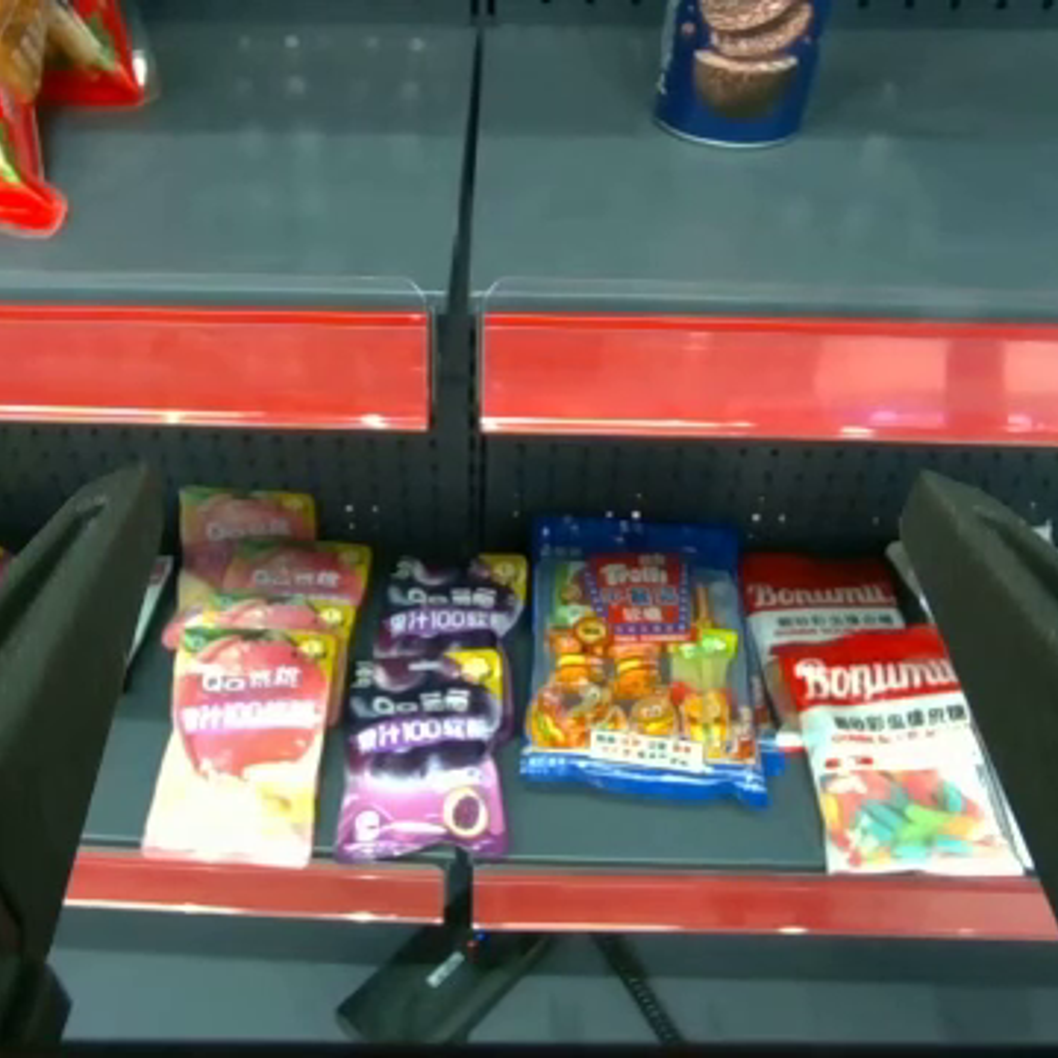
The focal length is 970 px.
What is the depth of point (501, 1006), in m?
0.900
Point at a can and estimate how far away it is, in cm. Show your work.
Position in the image: (745, 69)
Opposite edges: (662, 73), (812, 73)
Size in pixels = 812 - 662 = 150 px
Real size ≈ 6.1 cm
Depth = focal length · real size / size in pixels = 970 · 6.1 / 150 = 39.4 cm
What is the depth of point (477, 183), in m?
0.390
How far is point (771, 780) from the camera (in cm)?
64.3
